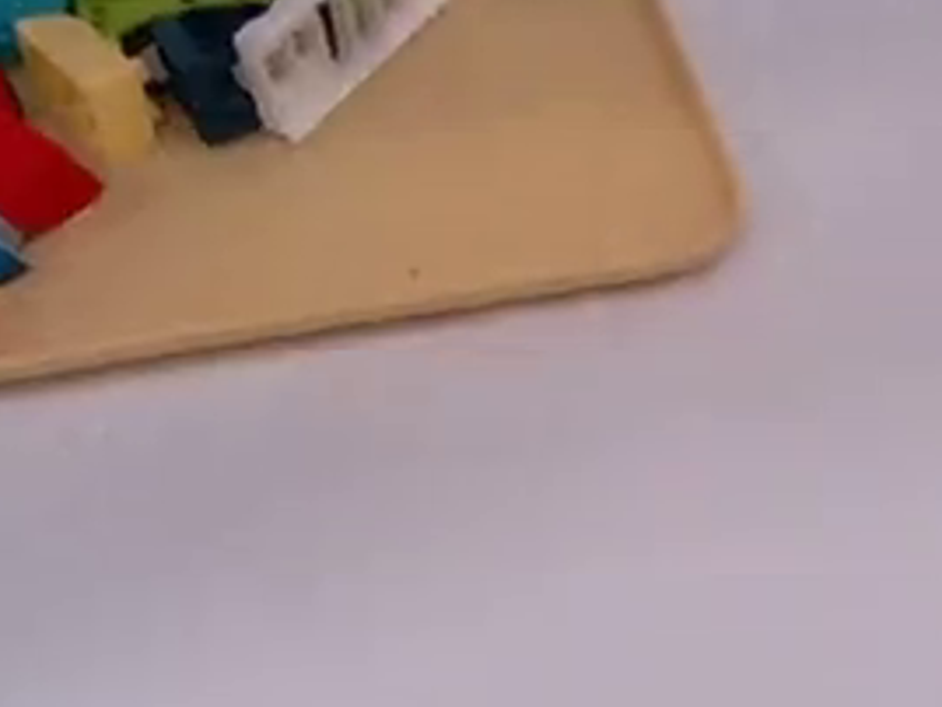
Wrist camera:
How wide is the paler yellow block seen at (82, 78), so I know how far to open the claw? About 0.032 meters, judging by the image.
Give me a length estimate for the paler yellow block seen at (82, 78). Somewhere around 0.055 meters.
